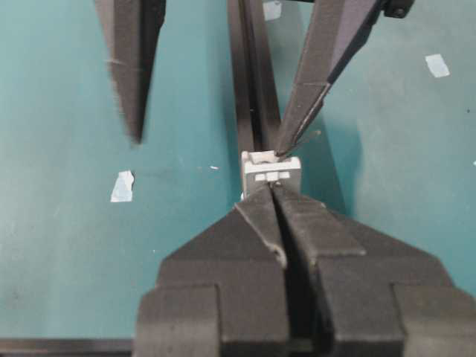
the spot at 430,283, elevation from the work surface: 0.134m
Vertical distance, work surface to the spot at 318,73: 0.096m
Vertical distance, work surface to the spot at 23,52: 0.000m
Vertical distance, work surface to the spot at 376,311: 0.137m
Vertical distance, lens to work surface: 0.197m
